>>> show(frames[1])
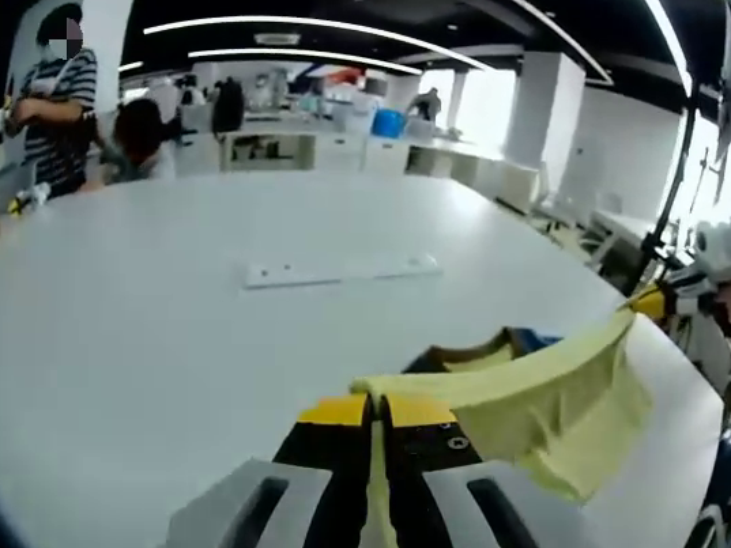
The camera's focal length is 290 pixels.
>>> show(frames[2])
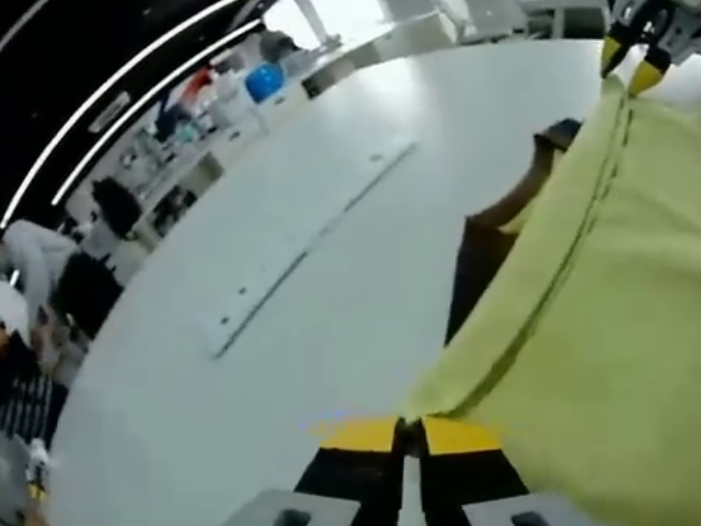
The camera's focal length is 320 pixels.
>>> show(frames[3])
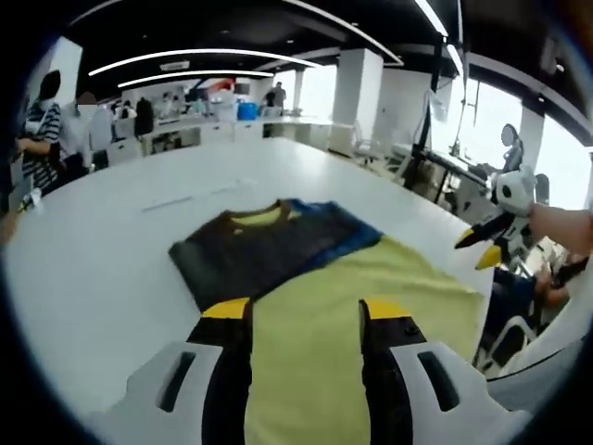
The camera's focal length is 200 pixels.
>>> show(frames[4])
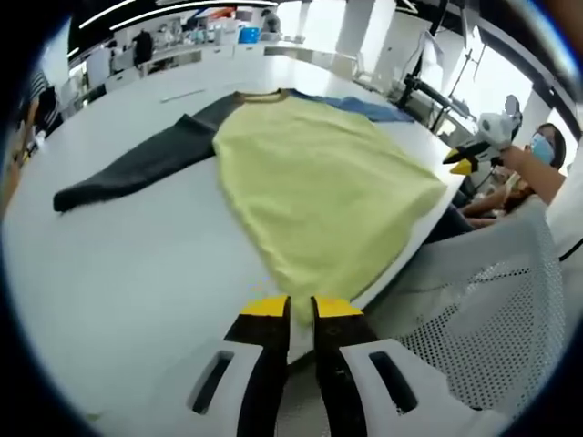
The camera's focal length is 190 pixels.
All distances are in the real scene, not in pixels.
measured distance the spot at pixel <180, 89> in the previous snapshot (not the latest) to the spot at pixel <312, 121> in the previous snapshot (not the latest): 443 centimetres.
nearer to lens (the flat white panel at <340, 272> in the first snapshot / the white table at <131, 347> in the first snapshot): The white table.
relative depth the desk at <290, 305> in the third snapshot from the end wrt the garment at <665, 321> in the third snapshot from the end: 16 centimetres.
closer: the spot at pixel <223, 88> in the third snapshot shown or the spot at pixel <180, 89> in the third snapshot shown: The spot at pixel <180, 89> in the third snapshot shown.
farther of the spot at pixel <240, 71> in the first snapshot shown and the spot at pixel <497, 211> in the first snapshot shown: The spot at pixel <240, 71> in the first snapshot shown.
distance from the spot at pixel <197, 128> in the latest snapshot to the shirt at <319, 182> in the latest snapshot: 22 centimetres.
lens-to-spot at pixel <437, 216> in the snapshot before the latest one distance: 46 centimetres.
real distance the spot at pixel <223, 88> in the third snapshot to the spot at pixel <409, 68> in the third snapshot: 514 centimetres.
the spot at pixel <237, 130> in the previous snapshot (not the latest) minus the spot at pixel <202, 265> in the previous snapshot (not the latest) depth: 185 centimetres.
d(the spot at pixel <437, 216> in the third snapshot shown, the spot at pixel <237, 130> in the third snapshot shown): 226 centimetres.
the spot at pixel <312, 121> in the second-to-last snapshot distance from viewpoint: 287 centimetres.
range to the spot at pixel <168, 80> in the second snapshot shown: 446 centimetres.
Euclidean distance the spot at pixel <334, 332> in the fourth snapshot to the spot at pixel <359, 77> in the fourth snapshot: 374 centimetres.
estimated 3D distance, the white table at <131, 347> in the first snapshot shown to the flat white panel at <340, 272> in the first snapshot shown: 29 centimetres.
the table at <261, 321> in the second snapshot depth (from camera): 26 centimetres.
